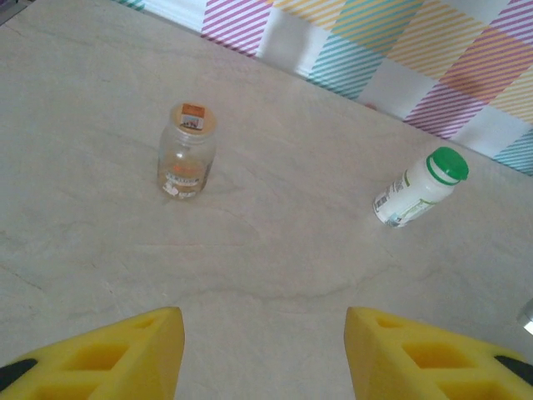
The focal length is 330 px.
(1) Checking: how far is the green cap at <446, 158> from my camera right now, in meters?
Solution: 0.329m
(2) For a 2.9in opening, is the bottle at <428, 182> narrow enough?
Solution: yes
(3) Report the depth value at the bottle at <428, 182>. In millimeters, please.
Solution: 336mm
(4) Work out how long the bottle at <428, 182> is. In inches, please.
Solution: 4.4in
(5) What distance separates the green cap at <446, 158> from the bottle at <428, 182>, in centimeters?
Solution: 2.9cm
